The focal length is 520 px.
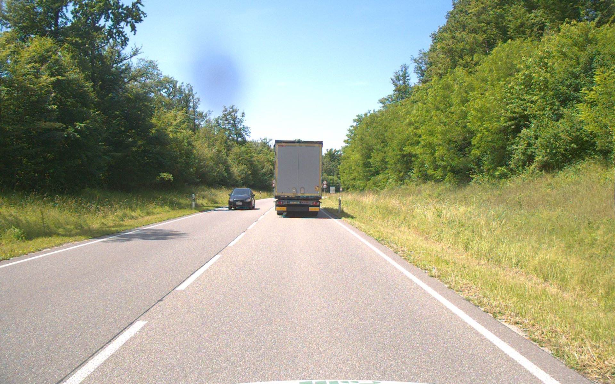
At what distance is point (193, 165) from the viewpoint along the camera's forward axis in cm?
5372

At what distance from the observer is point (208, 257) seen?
37.0 ft

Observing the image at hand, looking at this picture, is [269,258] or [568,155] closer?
[269,258]

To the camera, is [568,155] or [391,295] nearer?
[391,295]

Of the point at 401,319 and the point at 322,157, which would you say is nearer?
the point at 401,319

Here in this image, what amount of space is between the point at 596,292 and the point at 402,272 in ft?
10.6

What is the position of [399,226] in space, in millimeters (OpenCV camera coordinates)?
(3590, 1459, 21368)

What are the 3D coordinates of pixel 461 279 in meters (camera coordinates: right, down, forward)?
(2.52, 1.47, 8.78)

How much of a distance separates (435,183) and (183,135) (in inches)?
1108

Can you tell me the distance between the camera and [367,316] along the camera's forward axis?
6.26m

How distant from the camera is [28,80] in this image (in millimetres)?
24796

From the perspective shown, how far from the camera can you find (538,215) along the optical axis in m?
15.6

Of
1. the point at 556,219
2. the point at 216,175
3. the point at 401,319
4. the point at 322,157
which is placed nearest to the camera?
the point at 401,319

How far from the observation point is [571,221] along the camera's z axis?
12947 mm

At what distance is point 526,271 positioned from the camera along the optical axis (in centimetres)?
984

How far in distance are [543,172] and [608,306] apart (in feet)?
41.1

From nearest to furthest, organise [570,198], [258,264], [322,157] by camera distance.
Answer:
[258,264] → [570,198] → [322,157]

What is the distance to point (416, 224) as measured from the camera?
1899cm

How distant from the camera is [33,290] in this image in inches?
298

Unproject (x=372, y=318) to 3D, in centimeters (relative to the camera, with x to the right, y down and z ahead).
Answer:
(71, 148, 617)

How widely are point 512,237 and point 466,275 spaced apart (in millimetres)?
4155

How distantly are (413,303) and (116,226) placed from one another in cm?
1613

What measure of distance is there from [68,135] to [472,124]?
67.2 feet
